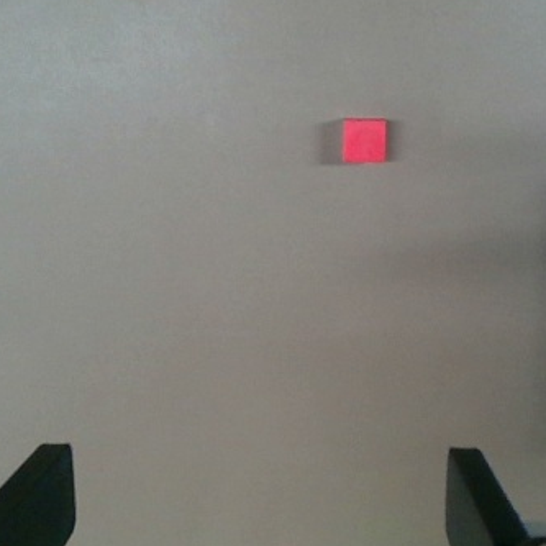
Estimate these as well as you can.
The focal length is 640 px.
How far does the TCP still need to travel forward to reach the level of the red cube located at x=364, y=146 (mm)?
394 mm
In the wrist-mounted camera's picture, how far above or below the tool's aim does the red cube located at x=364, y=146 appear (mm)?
Up: 115 mm
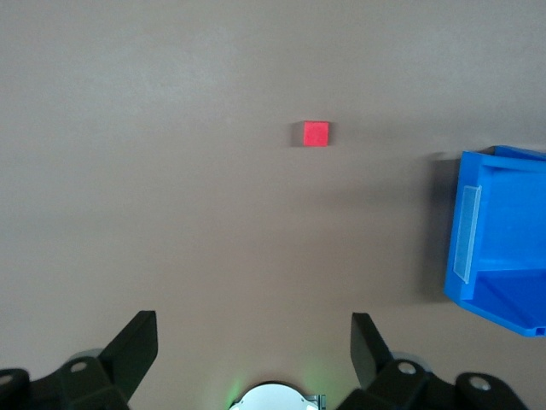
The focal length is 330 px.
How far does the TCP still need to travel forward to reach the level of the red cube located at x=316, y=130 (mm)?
352 mm
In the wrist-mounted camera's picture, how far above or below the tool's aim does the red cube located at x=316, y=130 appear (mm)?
Up: 151 mm
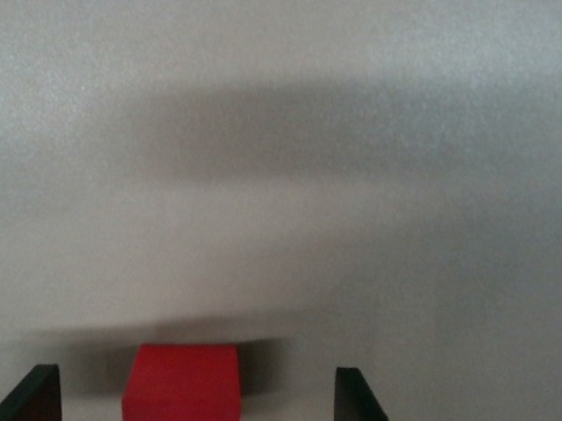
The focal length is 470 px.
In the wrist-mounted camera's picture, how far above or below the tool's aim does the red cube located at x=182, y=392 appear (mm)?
Up: 12 mm
